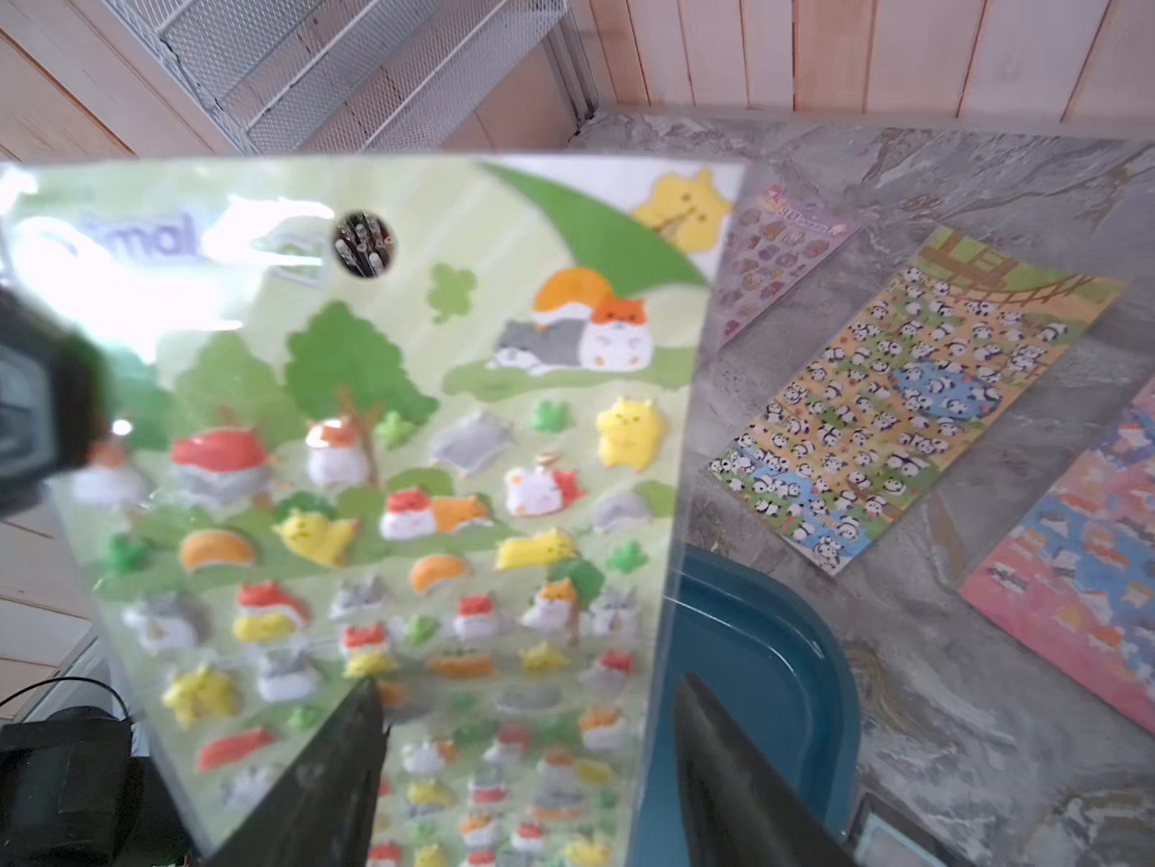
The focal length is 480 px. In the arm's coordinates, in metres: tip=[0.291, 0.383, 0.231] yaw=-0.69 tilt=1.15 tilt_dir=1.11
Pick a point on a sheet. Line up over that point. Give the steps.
Sheet: pixel (406, 451)
Where the gripper would land: (533, 703)
Error right in the picture ≈ 0.004 m
Error up in the picture ≈ 0.024 m
Picture right, in the arm's axes = (cos(yaw), sin(yaw)) = (cos(-0.69), sin(-0.69)) = (0.771, -0.637)
Picture up, in the arm's axes = (-sin(yaw), cos(yaw)) = (0.637, 0.771)
Move = error right × picture right + error up × picture up = 0.004 × (0.771, -0.637) + 0.024 × (0.637, 0.771) = (0.018, 0.016) m
Goal = tip + move = (0.291, 0.383) + (0.018, 0.016) = (0.309, 0.399) m
Distance to move = √(0.018² + 0.016²) = 0.024 m
Already lined up (within 0.02 m)? 0.024 ≥ 0.02, so no
